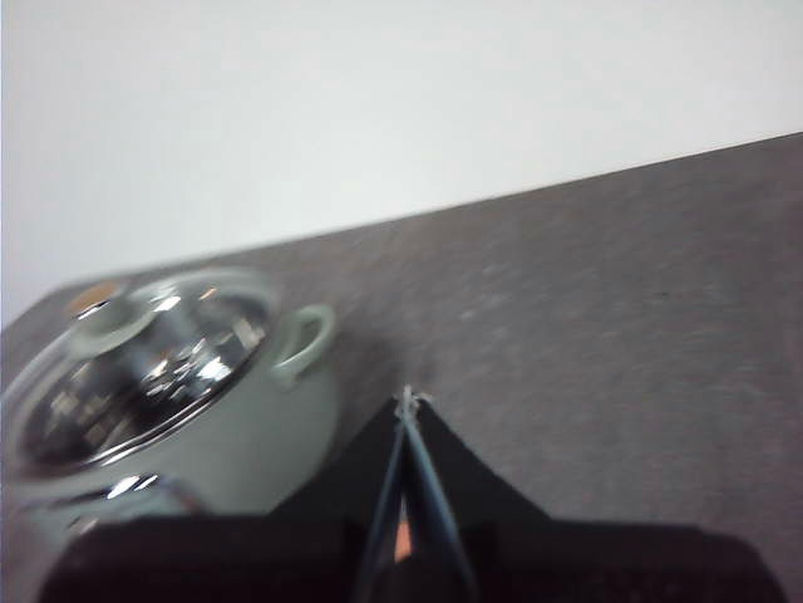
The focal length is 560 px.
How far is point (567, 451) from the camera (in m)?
0.41
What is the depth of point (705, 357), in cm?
43.9
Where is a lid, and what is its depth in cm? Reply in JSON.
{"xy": [143, 357], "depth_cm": 51.0}
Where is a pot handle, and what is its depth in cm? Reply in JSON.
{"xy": [294, 361], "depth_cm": 39.6}
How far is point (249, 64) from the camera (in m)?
0.74
